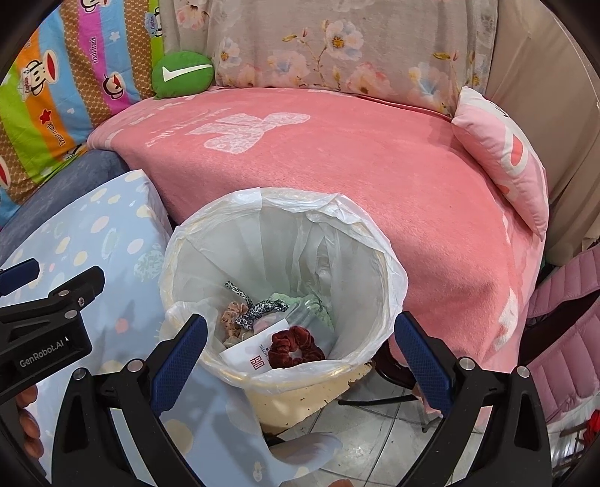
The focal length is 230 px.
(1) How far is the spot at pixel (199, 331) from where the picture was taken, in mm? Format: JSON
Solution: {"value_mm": 99}
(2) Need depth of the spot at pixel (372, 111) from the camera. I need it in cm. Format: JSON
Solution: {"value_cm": 58.1}
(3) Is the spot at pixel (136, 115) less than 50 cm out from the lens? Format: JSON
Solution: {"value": false}
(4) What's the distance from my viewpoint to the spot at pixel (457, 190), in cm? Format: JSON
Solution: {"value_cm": 32.5}
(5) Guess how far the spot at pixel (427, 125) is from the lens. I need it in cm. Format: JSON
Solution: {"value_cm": 54.8}
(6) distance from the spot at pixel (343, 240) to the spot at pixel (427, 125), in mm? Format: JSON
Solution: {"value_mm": 545}
